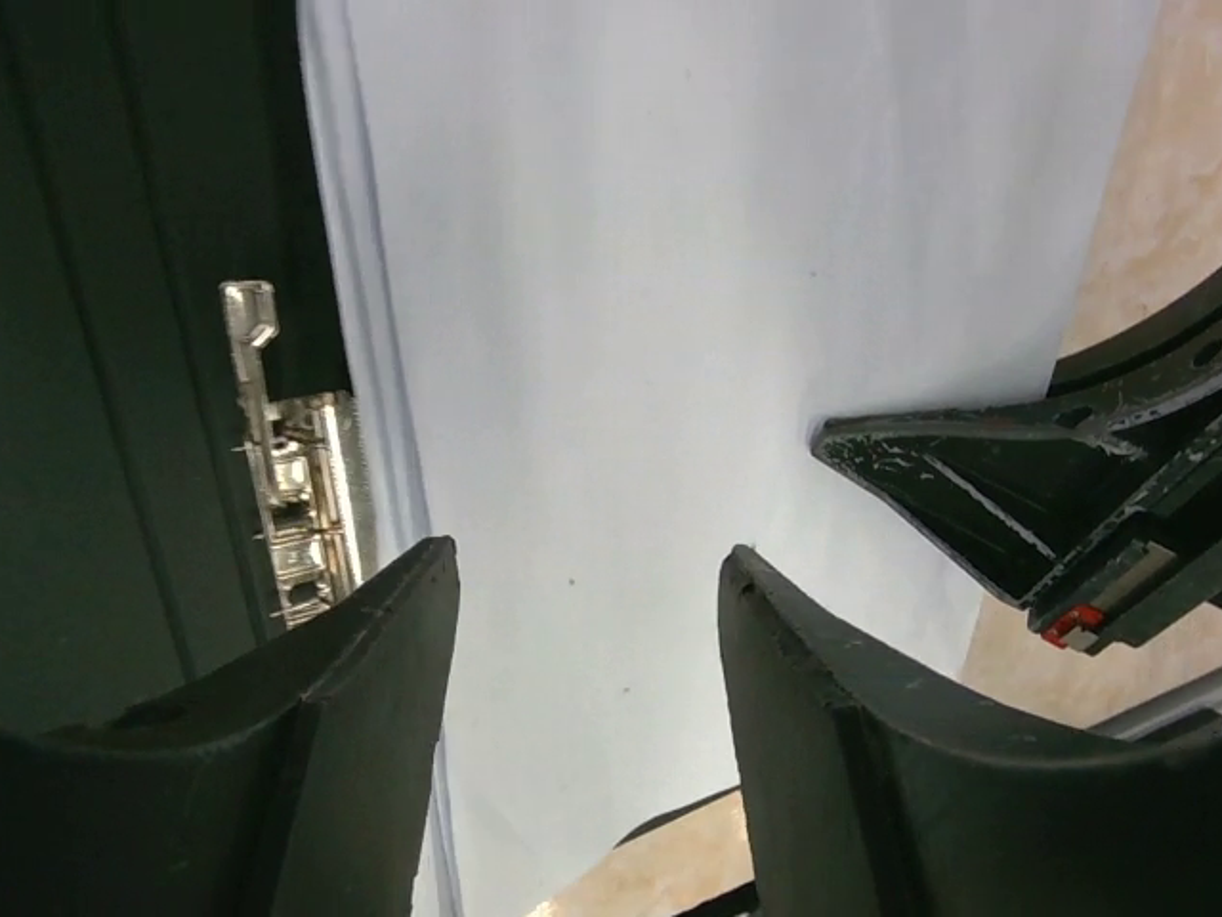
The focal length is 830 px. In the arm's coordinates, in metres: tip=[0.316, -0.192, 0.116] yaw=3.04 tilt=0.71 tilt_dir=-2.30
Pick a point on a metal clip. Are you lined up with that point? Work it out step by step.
Metal clip: pixel (306, 449)
Spot straight below the gripper: (432, 437)
Error right in the picture ≈ -0.032 m
Error up in the picture ≈ -0.002 m
Picture right, in the arm's axes = (cos(yaw), sin(yaw)) = (cos(3.04), sin(3.04)) = (-0.995, 0.101)
Picture up, in the arm's axes = (-sin(yaw), cos(yaw)) = (-0.101, -0.995)
Move = error right × picture right + error up × picture up = -0.032 × (-0.995, 0.101) + (-0.002) × (-0.101, -0.995) = (0.032, -0.001) m
Goal = tip + move = (0.316, -0.192) + (0.032, -0.001) = (0.348, -0.193) m
Length of the move = √(0.032² + (-0.001)²) = 0.032 m
Lined up (within 0.02 m)? 0.032 ≥ 0.02, so no
